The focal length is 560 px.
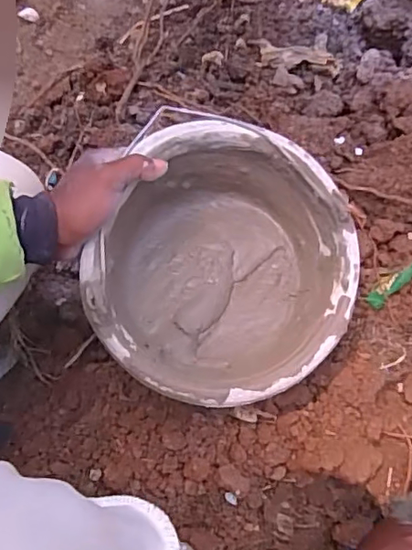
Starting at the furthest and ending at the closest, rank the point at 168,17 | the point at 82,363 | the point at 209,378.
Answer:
the point at 168,17
the point at 82,363
the point at 209,378

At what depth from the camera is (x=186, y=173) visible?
57.1 cm

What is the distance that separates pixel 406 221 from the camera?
0.683 m

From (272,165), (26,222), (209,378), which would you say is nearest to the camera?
(26,222)

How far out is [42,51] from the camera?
1.116m

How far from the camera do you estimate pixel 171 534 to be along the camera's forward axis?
262mm

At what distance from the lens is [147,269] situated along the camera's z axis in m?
0.582

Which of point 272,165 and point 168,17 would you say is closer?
point 272,165

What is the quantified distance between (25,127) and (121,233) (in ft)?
1.663

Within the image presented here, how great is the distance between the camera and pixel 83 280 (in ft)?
1.574

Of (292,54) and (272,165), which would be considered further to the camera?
(292,54)

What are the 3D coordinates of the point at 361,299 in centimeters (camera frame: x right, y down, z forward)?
(18.4, 2.9, 66.3)

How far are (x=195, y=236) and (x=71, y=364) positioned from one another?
0.740 ft

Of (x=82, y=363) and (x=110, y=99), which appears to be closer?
(x=82, y=363)

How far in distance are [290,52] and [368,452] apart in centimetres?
59.7

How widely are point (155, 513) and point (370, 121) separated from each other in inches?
26.18

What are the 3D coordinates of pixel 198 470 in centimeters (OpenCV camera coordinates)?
(-0.7, 19.5, 55.0)

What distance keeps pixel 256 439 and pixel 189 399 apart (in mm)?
131

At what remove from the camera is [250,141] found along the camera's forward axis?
534 mm

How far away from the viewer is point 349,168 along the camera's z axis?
0.725 meters

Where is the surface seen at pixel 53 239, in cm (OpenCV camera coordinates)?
(-12.5, -2.9, 45.8)

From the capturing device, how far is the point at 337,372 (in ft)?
1.978

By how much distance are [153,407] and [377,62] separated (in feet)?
2.044
